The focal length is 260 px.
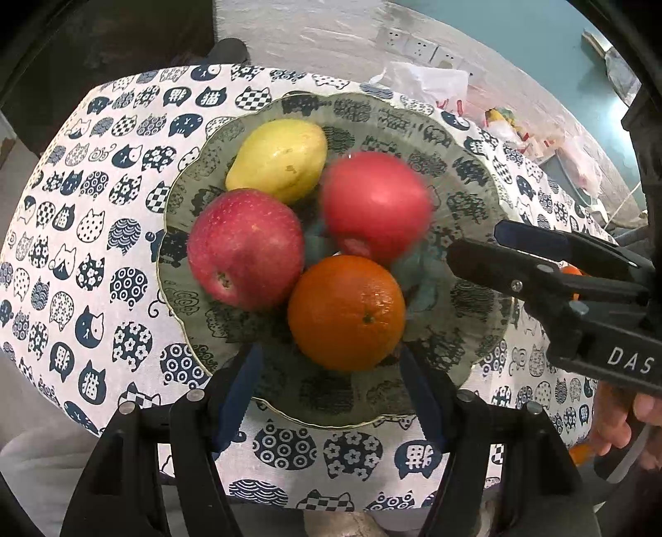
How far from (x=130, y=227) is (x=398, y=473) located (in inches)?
11.69

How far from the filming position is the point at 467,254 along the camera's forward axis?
3.87 inches

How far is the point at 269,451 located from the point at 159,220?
7.96 inches

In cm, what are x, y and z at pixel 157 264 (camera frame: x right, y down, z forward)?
(-10.4, -0.8, 12.8)

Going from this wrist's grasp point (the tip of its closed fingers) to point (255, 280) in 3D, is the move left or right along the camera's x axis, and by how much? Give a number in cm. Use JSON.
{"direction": "left", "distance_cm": 3.7}

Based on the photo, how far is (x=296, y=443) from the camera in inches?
5.52

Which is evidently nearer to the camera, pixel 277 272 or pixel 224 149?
pixel 277 272

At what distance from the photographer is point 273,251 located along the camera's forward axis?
12.5cm

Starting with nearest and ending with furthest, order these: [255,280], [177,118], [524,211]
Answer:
[255,280] → [177,118] → [524,211]

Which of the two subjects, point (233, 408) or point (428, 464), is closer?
point (233, 408)

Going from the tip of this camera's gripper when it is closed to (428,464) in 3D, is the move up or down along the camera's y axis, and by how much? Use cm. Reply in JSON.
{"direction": "down", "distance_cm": 10.5}

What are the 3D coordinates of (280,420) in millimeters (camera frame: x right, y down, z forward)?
(-32, 93, 146)

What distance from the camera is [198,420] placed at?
2.44 inches

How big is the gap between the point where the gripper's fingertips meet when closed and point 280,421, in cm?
6.9

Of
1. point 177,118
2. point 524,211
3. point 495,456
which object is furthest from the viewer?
point 524,211

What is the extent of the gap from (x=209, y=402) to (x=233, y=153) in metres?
0.17

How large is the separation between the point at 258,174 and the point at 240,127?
6.3 centimetres

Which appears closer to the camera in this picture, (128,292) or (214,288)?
(214,288)

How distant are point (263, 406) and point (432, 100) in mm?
711

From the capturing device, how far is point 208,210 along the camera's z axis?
12.4 cm

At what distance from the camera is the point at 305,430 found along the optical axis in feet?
0.48

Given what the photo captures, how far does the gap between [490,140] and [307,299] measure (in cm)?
30.9

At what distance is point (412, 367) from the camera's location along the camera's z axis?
0.10m

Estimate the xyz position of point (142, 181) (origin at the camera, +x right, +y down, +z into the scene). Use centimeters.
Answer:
(-18.3, -9.5, 18.5)

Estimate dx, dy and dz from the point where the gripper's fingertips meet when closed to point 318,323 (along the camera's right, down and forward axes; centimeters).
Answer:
(-0.5, -1.3, -0.9)

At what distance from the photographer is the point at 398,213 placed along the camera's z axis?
5.03 inches

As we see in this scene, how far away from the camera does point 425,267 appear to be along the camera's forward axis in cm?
19.2
